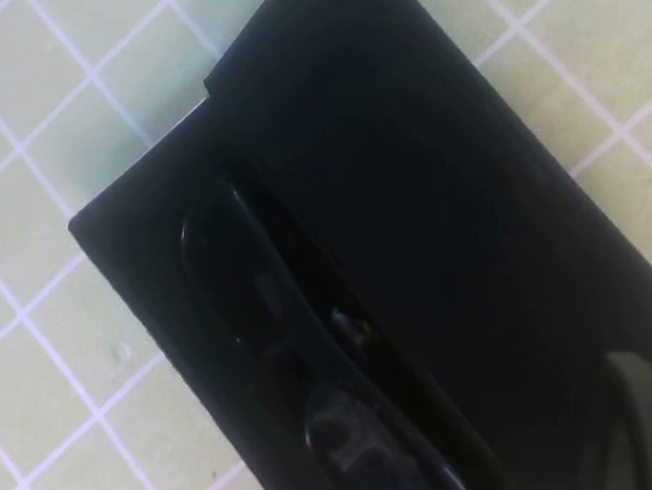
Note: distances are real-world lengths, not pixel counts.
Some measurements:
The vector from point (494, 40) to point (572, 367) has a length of 0.113 m.
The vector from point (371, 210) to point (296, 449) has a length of 0.074 m.
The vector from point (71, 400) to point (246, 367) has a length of 0.090 m.
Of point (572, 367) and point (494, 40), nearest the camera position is point (572, 367).
